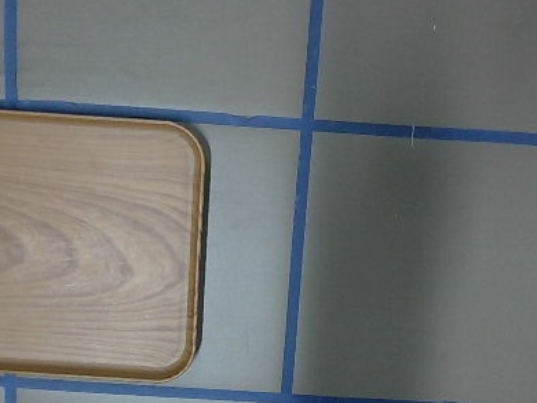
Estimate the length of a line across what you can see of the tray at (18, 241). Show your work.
Real size ≈ 22.4 cm
Opposite edges: (7, 372), (24, 113)
Size in the image = √((24 − 7)² + (372 − 113)²) = 260 px
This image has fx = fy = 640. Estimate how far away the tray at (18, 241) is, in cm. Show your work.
Distance = focal length × real size ÷ size in the image = 640 × 22.4 ÷ 260 = 55.1 cm
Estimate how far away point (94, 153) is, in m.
0.524
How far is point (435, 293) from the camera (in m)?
0.546
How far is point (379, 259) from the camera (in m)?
0.541
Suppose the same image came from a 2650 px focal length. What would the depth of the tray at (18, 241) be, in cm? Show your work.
Distance = focal length × real size ÷ size in the image = 2650 × 22.4 ÷ 260 = 228.3 cm
